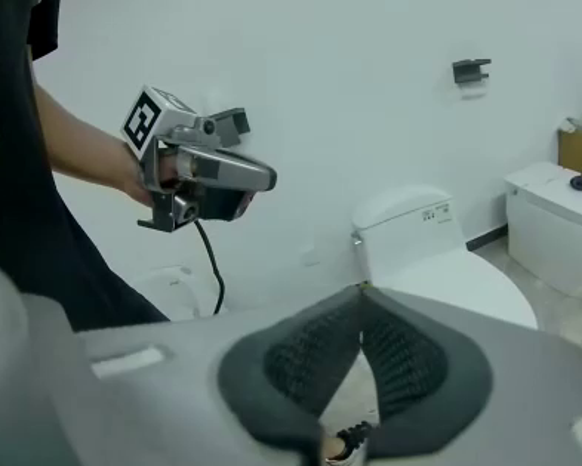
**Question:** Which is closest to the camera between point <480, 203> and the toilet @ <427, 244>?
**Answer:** toilet @ <427, 244>

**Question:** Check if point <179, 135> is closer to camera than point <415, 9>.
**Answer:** yes

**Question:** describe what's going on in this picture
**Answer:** a camera looks out over a gripper with dark, ridged fingers in a room with white walls and white toilets. on the left, someone in dark clothes holds a grey handheld device with a black and white marker cube on it. dark holders are mounted on the wall, and part of a shoe shows through the gap between the gripper's fingers.

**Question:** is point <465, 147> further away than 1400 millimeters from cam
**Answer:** no

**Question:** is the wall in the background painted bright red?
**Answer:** no, it's white

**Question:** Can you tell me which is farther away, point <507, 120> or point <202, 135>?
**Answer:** point <507, 120>

